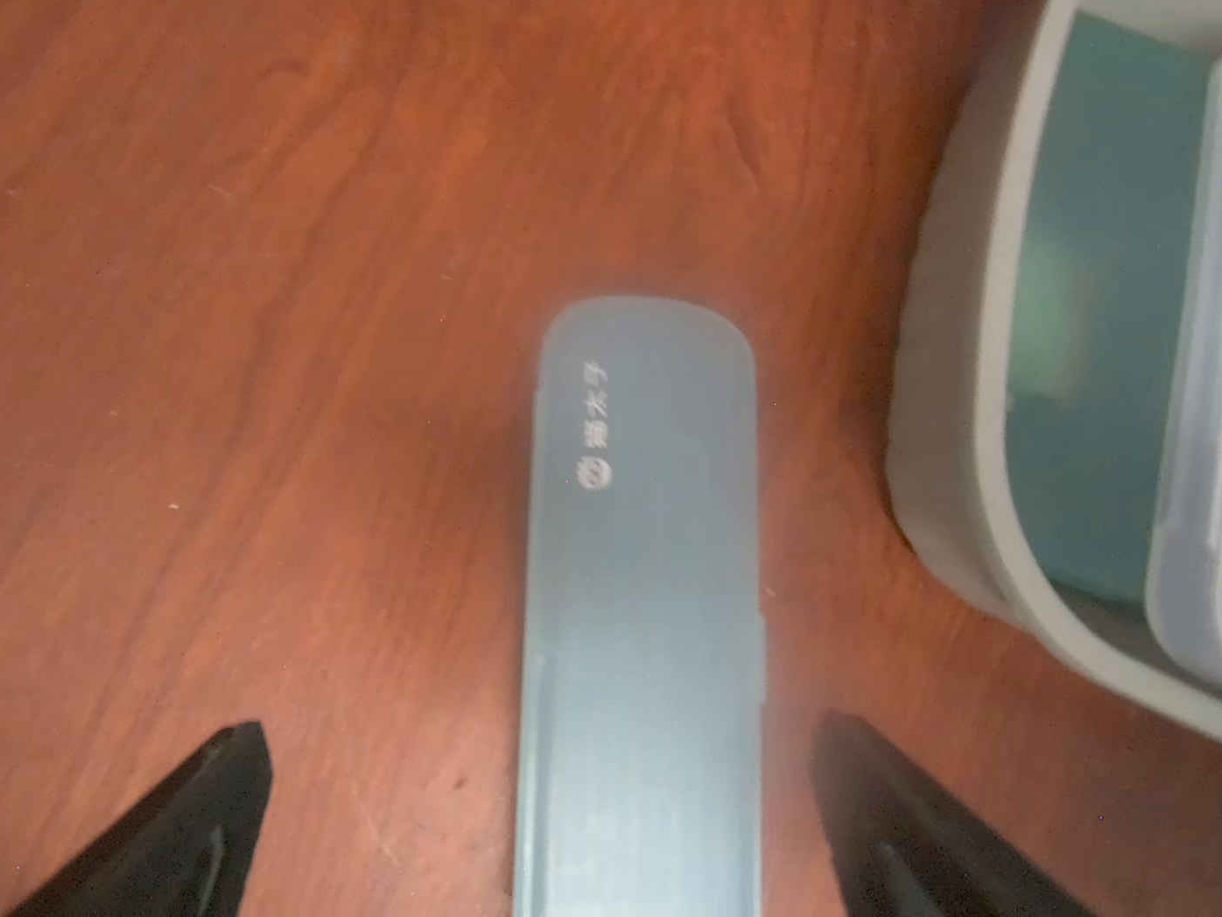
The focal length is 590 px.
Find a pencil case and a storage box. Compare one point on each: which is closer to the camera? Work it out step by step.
Pencil case: pixel (637, 595), depth: about 19.0 cm
Storage box: pixel (1010, 229), depth: about 16.7 cm
Comparison: 16.7 < 19.0
Closer: storage box
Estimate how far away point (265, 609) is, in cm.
18.5
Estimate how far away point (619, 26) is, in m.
0.23
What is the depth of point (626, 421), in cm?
19.6
